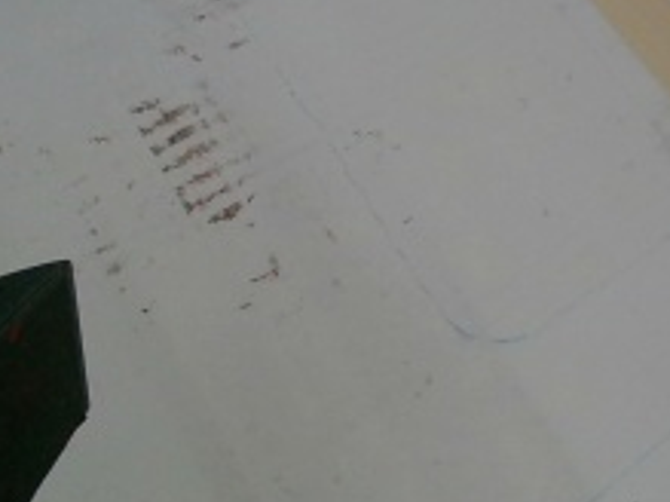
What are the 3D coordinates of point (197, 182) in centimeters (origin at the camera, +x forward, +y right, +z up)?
(30.4, -6.3, 3.1)

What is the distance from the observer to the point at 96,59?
1.042 ft

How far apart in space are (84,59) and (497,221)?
21.5 cm

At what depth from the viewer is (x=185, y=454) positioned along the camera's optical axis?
0.851 ft

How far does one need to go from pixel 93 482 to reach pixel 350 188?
16.7cm

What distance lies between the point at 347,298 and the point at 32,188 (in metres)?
0.145

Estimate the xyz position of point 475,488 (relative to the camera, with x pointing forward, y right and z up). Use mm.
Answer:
(277, 59, -99)

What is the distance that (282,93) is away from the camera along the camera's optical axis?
0.332 meters

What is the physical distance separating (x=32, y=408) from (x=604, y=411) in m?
0.279

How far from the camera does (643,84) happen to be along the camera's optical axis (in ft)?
1.262

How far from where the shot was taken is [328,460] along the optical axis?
269 mm

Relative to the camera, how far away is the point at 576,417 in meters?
0.298

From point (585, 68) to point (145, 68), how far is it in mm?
244

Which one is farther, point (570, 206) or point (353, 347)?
point (570, 206)

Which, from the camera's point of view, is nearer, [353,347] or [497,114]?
[353,347]

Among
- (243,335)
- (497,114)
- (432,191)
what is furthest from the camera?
(497,114)

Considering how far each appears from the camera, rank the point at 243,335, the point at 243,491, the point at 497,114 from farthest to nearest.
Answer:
the point at 497,114 → the point at 243,335 → the point at 243,491

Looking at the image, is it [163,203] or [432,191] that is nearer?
[163,203]

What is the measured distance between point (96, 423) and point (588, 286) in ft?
0.763

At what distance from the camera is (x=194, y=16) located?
338 millimetres

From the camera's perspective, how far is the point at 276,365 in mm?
280

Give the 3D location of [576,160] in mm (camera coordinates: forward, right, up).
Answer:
(354, 129, 48)

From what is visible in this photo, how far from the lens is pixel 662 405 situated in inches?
12.21
